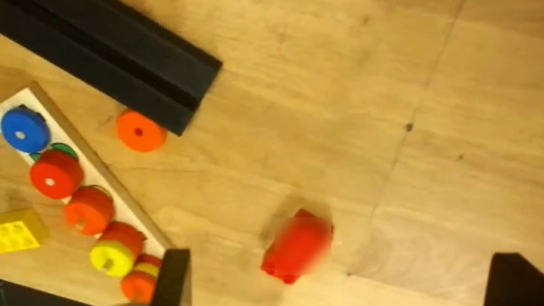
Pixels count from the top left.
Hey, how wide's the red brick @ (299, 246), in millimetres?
Around 39mm

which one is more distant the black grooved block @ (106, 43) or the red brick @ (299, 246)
The red brick

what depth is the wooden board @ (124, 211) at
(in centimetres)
Around 47.1cm

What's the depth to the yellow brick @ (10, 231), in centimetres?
Around 50.3cm

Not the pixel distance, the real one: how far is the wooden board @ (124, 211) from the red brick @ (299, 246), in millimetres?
Around 152mm

